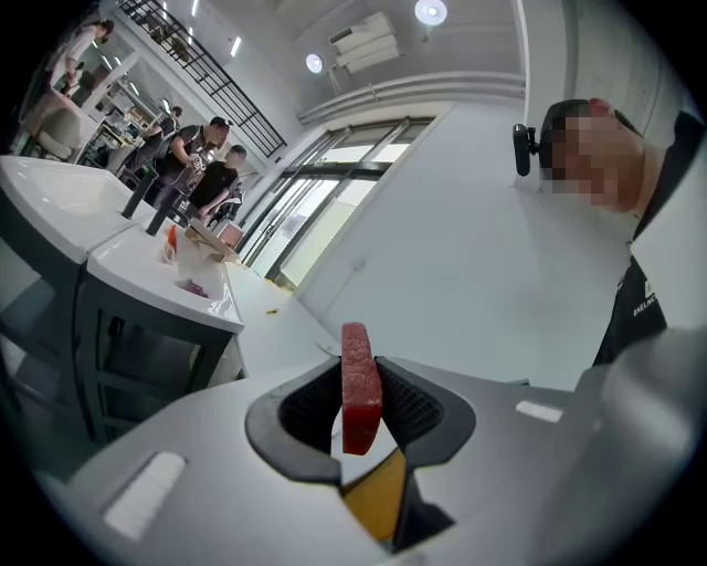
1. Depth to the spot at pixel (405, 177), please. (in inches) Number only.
52.0
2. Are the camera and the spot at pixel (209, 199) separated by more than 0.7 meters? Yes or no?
Yes.
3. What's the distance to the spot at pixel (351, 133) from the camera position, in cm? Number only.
309.6
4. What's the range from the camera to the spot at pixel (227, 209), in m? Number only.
2.818
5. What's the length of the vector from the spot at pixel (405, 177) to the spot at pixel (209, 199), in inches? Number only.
80.0
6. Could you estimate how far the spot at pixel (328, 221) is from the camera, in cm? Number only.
201.3
